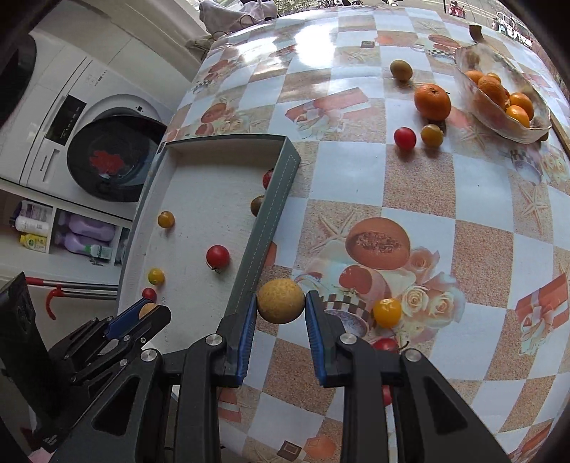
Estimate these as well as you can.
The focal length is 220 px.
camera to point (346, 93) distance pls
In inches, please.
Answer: 7.7 in
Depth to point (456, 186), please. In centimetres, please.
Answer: 13.5 cm
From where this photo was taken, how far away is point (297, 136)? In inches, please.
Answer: 8.3 in
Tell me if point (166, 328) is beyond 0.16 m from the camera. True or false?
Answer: True
